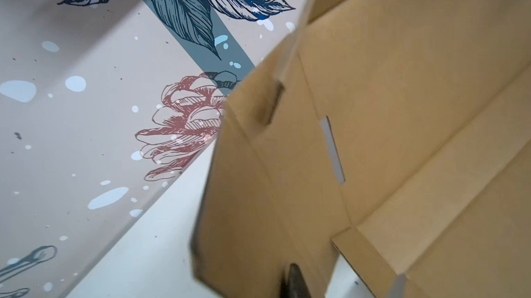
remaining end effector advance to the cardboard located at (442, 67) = 11.7cm
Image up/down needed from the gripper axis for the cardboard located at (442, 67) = up
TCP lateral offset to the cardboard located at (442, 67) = 12.5cm right
